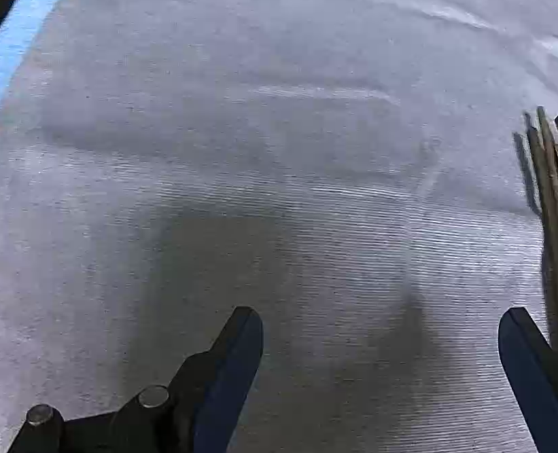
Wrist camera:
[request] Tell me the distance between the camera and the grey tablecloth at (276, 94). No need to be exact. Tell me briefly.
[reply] Approximately 22cm.
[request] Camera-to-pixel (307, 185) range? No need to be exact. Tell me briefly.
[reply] Somewhere near 19cm.
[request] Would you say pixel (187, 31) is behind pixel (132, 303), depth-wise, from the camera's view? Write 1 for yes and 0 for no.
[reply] 1
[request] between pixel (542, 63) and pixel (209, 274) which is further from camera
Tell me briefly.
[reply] Pixel (542, 63).
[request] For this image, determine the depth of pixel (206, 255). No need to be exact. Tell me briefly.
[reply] 18cm, roughly.
